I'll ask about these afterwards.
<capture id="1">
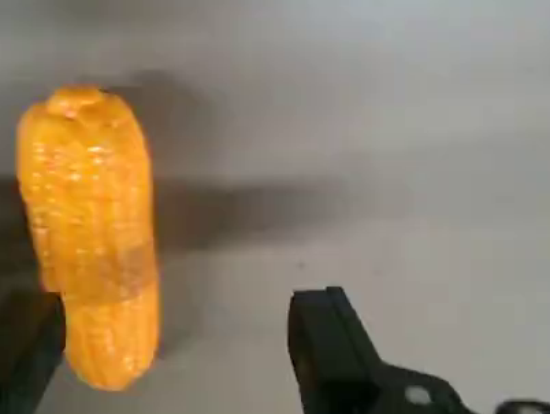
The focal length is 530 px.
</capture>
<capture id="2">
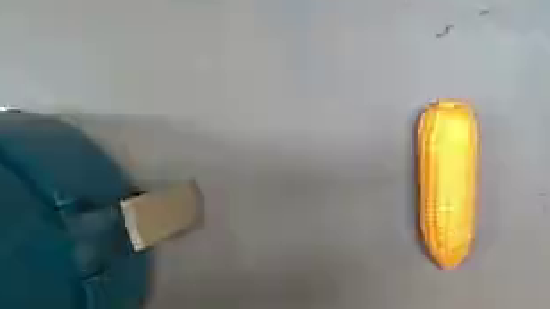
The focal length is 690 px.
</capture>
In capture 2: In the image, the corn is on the right.
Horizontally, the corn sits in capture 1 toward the left.
